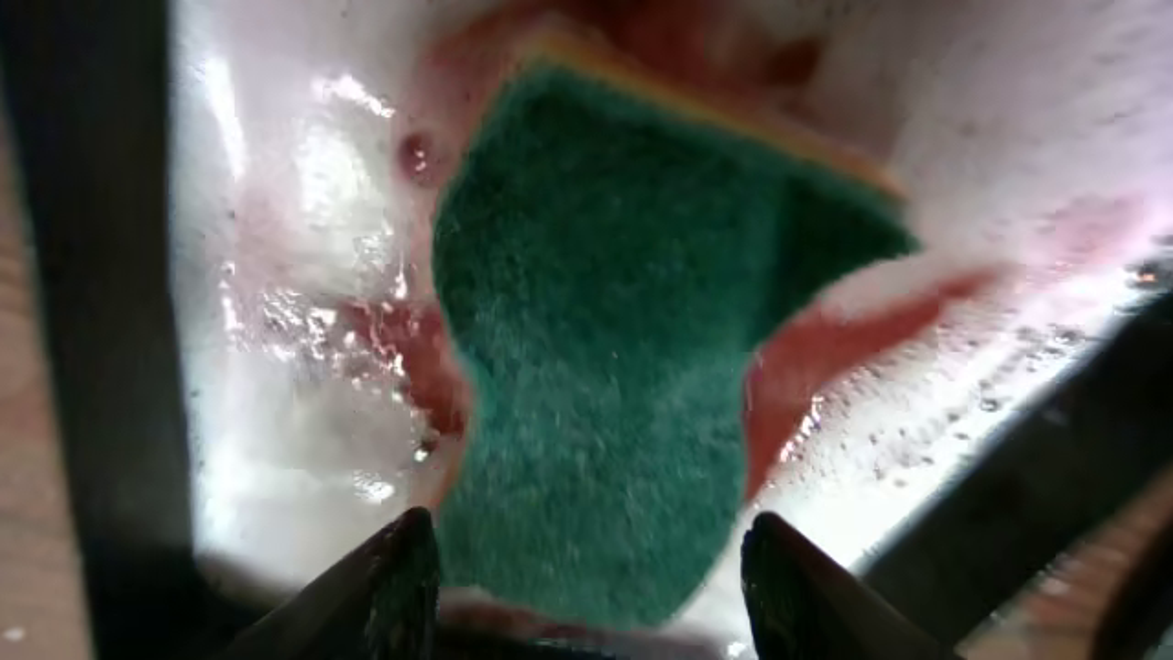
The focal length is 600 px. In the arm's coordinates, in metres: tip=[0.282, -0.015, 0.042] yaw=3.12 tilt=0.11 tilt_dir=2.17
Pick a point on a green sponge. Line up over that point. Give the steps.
Green sponge: pixel (646, 235)
Spot straight below the gripper: (576, 390)
Gap right in the picture ≈ 0.012 m
Gap up in the picture ≈ 0.038 m
Picture right, in the arm's axes = (cos(yaw), sin(yaw)) = (cos(3.12), sin(3.12)) = (-1.000, 0.022)
Picture up, in the arm's axes = (-sin(yaw), cos(yaw)) = (-0.022, -1.000)
Move = gap right * picture right + gap up * picture up = 0.012 * (-1.000, 0.022) + 0.038 * (-0.022, -1.000) = (-0.013, -0.038) m
Goal = tip + move = (0.282, -0.015) + (-0.013, -0.038) = (0.269, -0.053) m
Length of the move = sqrt((-0.013)^2 + (-0.038)^2) = 0.040 m
Already lined up (within 0.02 m)? 0.040 >= 0.02, so no
